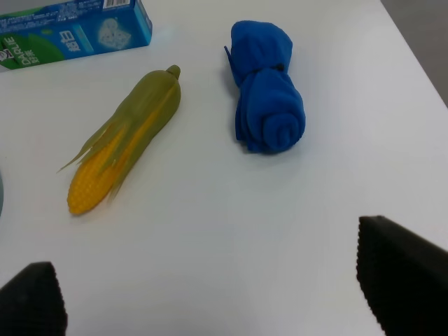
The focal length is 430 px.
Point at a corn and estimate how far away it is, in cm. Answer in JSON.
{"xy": [127, 140], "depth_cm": 40.8}
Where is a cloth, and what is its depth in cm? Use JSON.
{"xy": [267, 87], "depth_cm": 40.0}
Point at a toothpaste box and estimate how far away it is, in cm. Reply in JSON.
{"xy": [73, 31], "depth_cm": 50.4}
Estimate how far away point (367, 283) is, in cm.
11.2
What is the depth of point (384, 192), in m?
0.383
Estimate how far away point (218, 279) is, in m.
0.352
